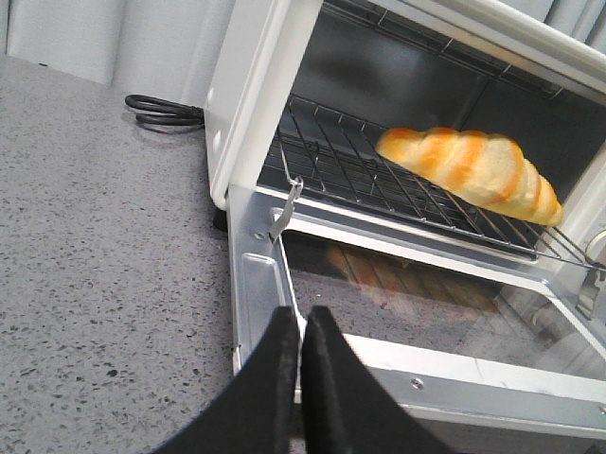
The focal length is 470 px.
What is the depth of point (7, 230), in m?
0.255
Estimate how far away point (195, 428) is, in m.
0.065
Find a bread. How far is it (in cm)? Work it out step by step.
Pixel: (483, 167)
Edge pixels: (383, 135), (554, 192)
Span in the image = sqrt((554 - 383)^2 + (192 - 135)^2) = 180 px
Real span ≈ 13.8 cm
Depth = focal length * real span / span in the image = 470 * 13.8 / 180 = 36.0 cm
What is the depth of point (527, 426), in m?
0.202
